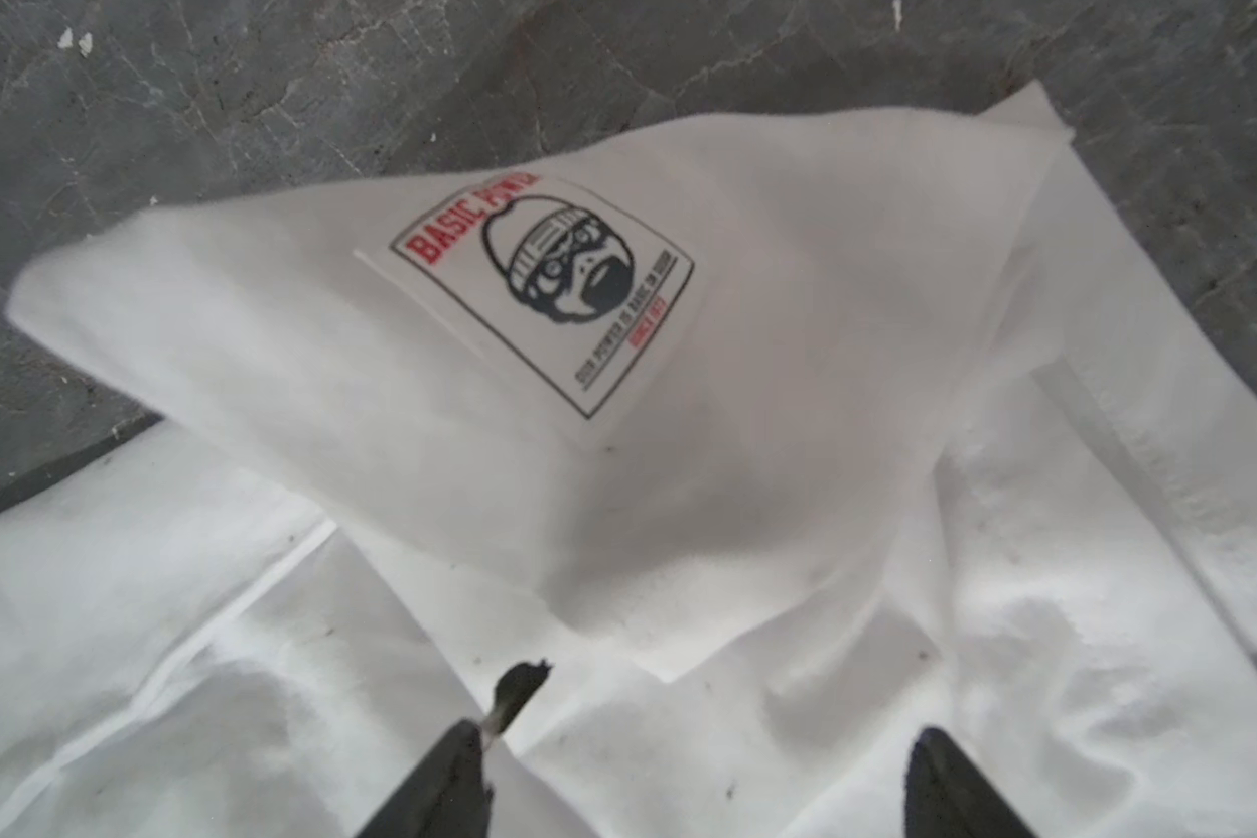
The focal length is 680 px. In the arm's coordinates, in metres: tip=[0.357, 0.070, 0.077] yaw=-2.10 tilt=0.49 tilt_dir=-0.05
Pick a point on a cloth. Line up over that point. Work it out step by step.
Cloth: pixel (938, 493)
Spot straight below the gripper: (760, 588)
Error right in the image ~ 0.039 m
Error up in the image ~ 0.024 m
Image right, in the arm's axes = (cos(yaw), sin(yaw)) = (cos(-2.10), sin(-2.10)) = (-0.505, -0.863)
Image up, in the arm's axes = (-sin(yaw), cos(yaw)) = (0.863, -0.505)
Move = error right * image right + error up * image up = 0.039 * (-0.505, -0.863) + 0.024 * (0.863, -0.505) = (0.001, -0.046) m
New position = tip + move = (0.357, 0.070) + (0.001, -0.046) = (0.358, 0.024) m
Distance to move = sqrt(0.001**2 + (-0.046)**2) = 0.046 m
Lined up before moving (within 0.02 m)? 0.046 >= 0.02, so no
